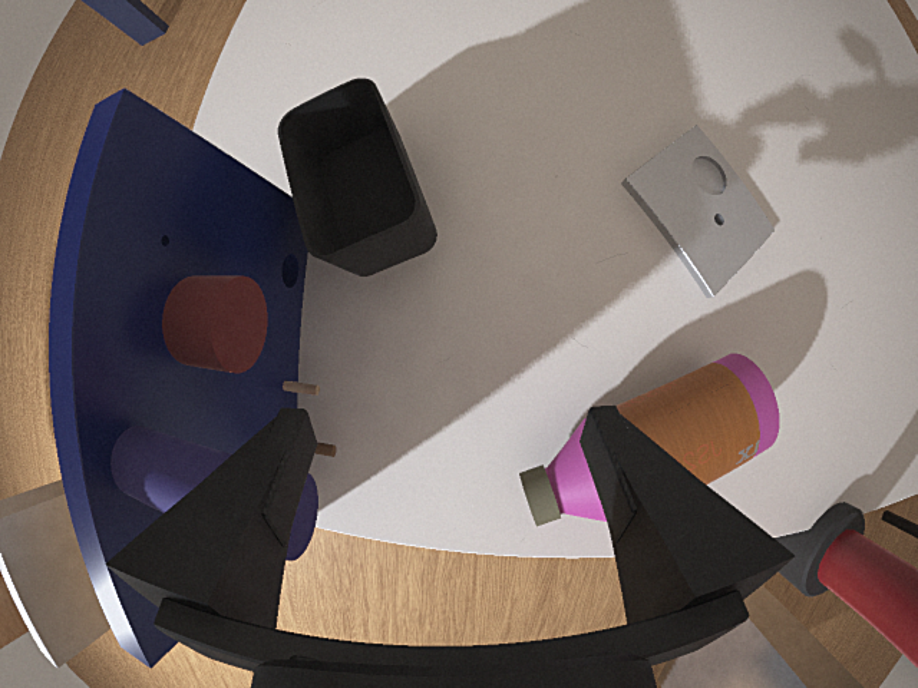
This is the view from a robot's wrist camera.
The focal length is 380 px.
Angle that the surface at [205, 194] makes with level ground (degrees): 90 deg
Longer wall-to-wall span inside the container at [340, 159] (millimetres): 87 millimetres
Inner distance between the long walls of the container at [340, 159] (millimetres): 53 millimetres
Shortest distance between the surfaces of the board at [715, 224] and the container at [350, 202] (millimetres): 116 millimetres
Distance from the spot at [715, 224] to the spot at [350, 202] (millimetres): 225 millimetres
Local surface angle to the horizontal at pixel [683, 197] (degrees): 0 deg
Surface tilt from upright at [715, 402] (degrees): 49 deg
